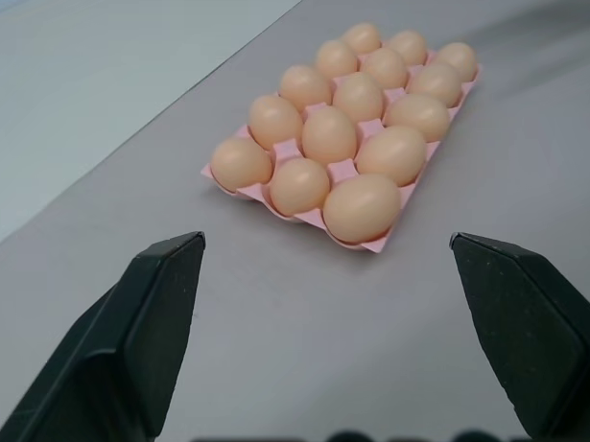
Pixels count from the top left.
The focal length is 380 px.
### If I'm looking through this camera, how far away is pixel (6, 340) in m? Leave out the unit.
0.221

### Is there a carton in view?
Yes.

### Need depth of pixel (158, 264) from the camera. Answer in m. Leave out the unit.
0.074

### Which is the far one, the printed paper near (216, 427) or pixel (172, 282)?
No printed paper in view.

